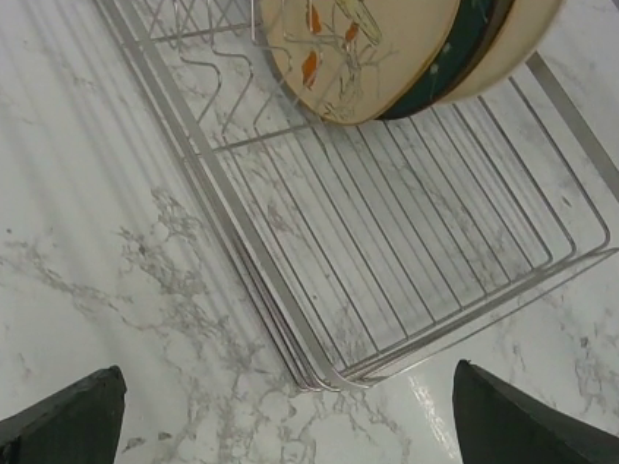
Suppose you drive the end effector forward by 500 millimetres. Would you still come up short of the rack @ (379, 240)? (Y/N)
N

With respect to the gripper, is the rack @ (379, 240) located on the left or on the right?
Right, that's it.

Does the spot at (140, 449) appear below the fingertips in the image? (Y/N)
Y.

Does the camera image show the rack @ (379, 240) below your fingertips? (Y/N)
N.

